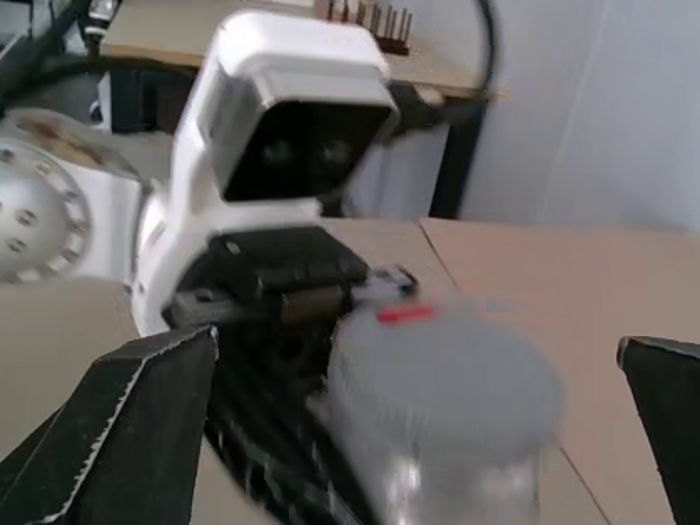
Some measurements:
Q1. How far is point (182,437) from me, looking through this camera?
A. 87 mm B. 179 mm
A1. A. 87 mm

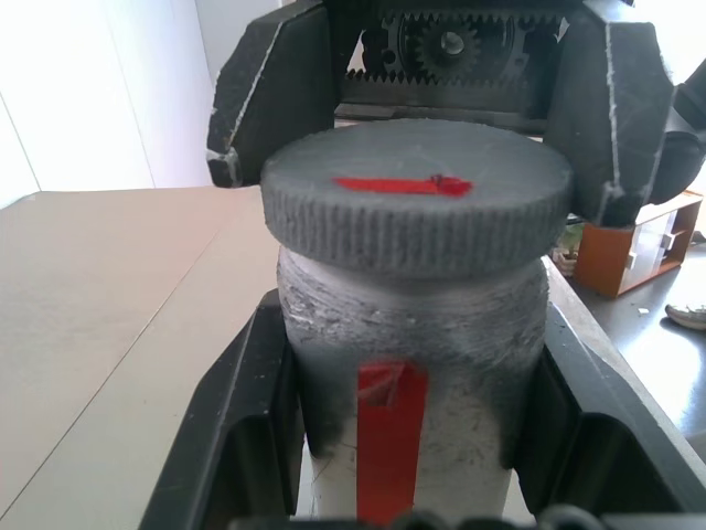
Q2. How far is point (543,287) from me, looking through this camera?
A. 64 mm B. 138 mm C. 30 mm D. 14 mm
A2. A. 64 mm

